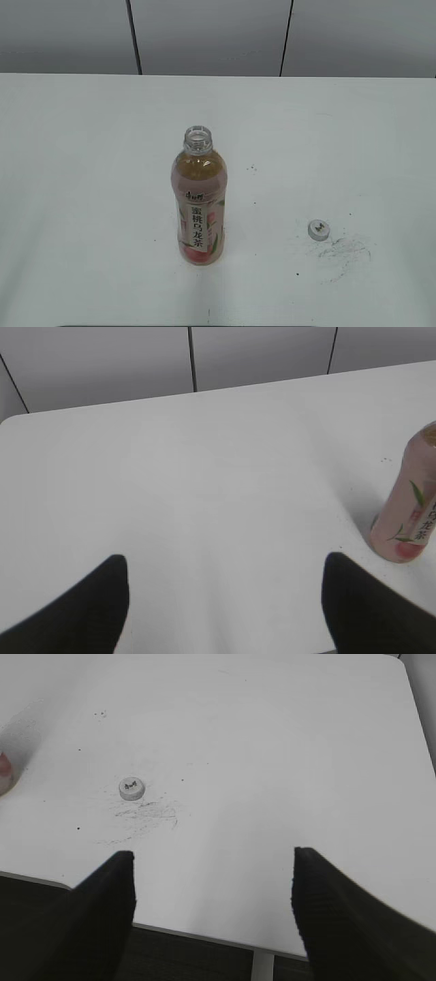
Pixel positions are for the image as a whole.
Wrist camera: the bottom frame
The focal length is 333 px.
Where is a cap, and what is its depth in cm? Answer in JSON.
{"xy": [131, 787], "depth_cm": 41.7}
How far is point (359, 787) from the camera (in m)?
0.46
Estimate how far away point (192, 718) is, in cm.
51.7
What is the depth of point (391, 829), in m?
0.43
